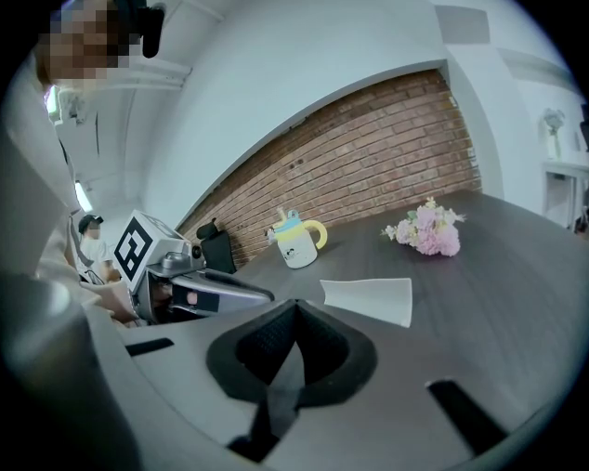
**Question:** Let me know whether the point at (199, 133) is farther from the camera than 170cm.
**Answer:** nope

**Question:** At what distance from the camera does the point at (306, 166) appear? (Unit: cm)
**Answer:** 85.2

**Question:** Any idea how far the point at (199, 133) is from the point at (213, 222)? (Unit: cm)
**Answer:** 87.8

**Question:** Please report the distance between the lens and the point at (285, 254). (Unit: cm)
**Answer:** 47.2

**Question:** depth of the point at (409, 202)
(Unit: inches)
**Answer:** 25.9

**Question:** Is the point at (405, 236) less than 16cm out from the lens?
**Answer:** nope

